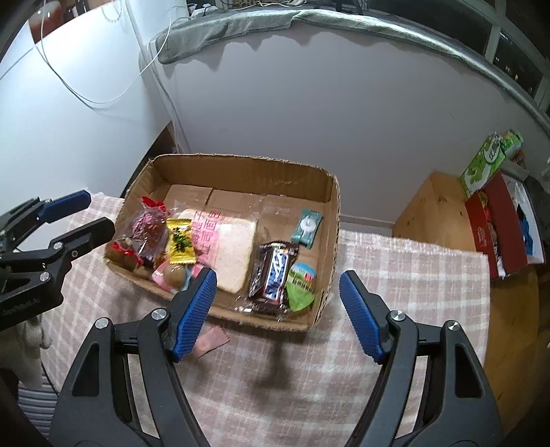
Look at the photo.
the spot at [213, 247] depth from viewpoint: 0.210 metres
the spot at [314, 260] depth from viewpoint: 0.236 metres
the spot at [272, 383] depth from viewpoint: 0.176 metres
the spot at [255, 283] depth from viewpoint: 0.203 metres
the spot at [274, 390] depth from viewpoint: 0.171 metres
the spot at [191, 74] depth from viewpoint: 0.488 metres
